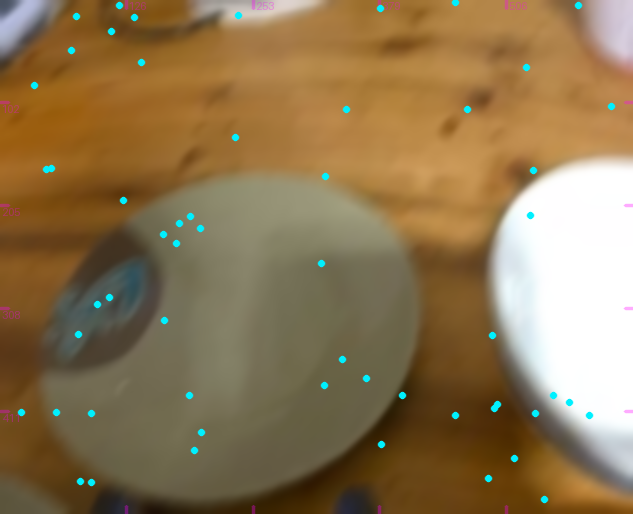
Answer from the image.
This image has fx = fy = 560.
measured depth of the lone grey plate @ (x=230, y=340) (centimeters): 21.3
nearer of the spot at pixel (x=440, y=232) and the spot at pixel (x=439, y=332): spot at pixel (x=439, y=332)
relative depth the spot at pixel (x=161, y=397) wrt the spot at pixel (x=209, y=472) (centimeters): 2.9
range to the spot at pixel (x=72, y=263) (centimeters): 26.6
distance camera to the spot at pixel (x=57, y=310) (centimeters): 22.0
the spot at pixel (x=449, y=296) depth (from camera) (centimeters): 22.1
